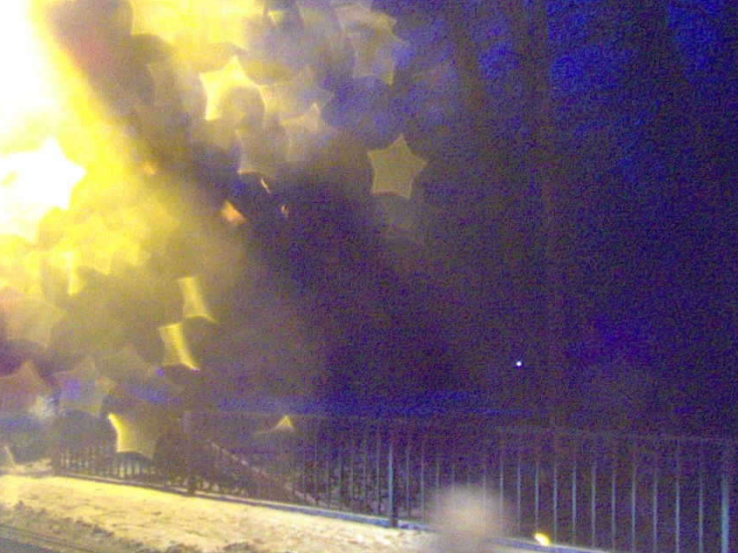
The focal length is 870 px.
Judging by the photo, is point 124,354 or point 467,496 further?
point 124,354

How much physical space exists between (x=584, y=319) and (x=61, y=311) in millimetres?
62181

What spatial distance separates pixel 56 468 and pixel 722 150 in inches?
702

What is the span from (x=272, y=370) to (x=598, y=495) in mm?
40923

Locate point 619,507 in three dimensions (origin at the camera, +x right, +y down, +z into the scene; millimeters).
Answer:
(4580, 4125, 16022)

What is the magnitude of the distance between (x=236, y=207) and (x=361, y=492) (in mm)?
5948

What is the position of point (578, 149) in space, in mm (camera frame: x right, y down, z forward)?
(3255, -1909, 13954)

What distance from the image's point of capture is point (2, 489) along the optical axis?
9.76 metres

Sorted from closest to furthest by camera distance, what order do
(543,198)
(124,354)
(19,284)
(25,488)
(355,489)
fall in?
(25,488) → (19,284) → (355,489) → (543,198) → (124,354)

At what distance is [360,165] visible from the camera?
72.0ft

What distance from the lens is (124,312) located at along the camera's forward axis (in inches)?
2935

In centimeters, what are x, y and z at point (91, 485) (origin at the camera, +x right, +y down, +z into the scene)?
(-330, 241, 1002)

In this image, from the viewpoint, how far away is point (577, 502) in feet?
46.2

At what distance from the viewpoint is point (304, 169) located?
19902mm

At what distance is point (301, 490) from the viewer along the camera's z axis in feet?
42.0

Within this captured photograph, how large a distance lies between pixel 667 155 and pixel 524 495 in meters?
12.6

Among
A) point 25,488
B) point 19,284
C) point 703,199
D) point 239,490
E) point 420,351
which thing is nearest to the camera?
point 25,488

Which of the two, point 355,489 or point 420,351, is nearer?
point 355,489

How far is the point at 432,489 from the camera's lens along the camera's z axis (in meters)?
14.5

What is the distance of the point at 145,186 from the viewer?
18577 mm

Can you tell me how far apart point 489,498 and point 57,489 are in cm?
782

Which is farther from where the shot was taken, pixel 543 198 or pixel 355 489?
pixel 543 198

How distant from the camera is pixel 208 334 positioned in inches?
597
